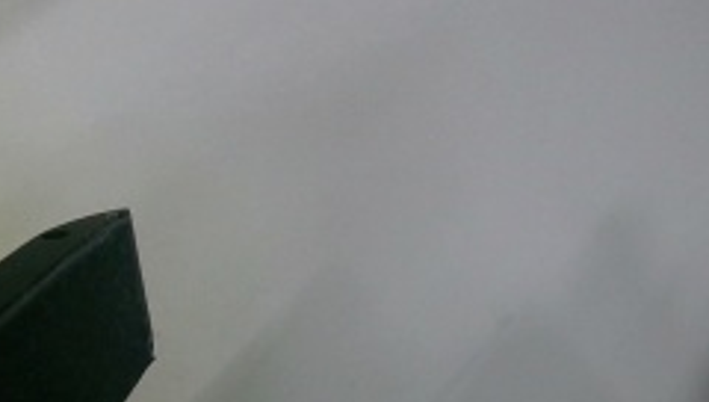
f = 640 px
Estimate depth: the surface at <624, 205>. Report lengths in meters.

Around 0.131 m.

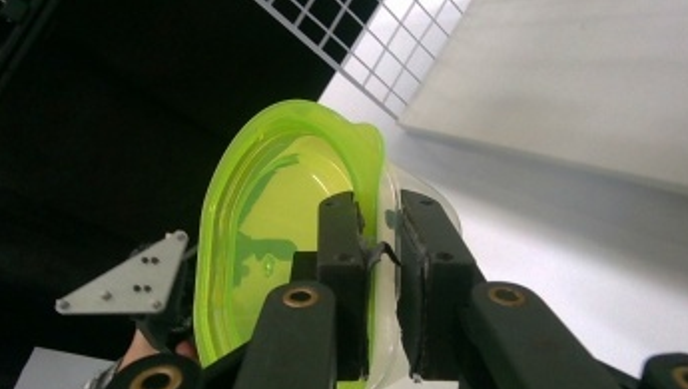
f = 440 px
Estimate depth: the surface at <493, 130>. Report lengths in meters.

Around 0.306 m.

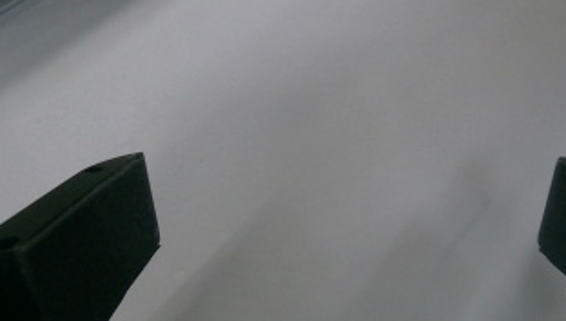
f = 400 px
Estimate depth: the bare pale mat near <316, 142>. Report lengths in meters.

Around 0.136 m.

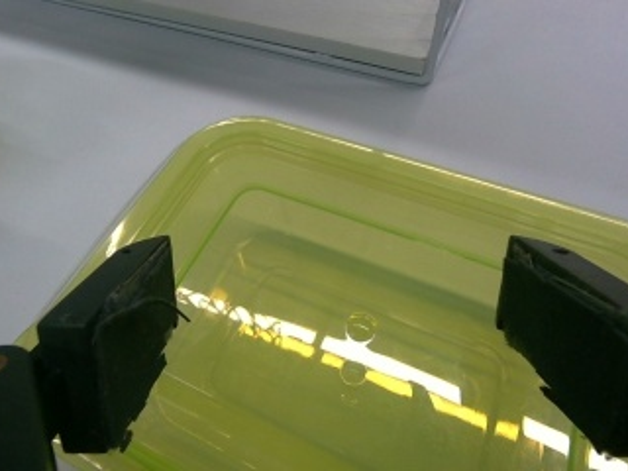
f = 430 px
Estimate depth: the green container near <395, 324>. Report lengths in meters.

Around 0.158 m.

